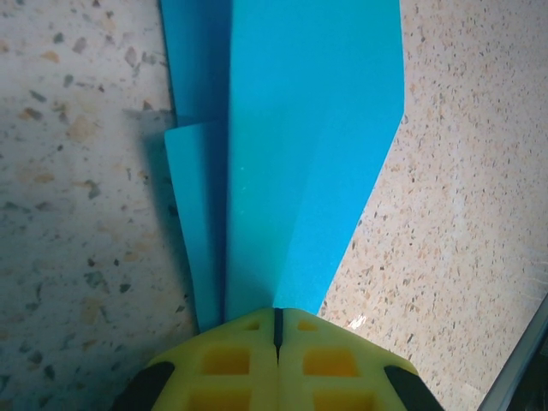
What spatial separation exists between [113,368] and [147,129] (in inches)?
2.01

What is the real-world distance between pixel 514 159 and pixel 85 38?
0.868ft

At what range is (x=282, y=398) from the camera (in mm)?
54

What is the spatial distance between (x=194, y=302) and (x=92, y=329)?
0.074 ft

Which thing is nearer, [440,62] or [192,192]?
[192,192]

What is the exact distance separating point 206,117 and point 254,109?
0.015 metres

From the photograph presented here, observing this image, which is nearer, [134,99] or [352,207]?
[134,99]

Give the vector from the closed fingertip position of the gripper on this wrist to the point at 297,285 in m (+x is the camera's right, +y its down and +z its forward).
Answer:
(0.006, -0.010, 0.008)

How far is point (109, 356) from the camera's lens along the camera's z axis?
0.227ft

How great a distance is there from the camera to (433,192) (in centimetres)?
15.7

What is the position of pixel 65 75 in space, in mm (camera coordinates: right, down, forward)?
(-38, -24, 60)

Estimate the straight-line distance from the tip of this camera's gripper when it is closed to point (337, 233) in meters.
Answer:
0.038

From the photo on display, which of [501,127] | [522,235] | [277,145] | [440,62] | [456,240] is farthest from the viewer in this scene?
[522,235]

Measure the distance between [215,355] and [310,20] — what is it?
93mm

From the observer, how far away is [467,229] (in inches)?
7.31

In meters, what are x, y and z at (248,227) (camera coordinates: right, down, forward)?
(-0.006, 0.006, 0.086)

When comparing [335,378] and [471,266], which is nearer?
[335,378]

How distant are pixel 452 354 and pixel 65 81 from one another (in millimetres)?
216

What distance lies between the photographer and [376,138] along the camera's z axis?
124mm

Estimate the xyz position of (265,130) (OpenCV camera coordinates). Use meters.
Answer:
(-0.002, -0.020, 0.089)

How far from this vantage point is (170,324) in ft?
0.254

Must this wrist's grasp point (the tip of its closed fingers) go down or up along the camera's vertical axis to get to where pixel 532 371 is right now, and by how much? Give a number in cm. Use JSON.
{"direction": "down", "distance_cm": 11.6}

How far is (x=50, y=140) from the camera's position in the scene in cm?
6.0

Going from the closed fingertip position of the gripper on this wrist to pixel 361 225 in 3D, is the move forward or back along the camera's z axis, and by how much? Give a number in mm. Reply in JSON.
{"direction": "forward", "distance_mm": 29}

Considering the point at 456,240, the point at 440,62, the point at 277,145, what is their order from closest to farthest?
the point at 277,145
the point at 440,62
the point at 456,240

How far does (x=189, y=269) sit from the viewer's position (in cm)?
7.9

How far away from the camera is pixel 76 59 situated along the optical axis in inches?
2.42
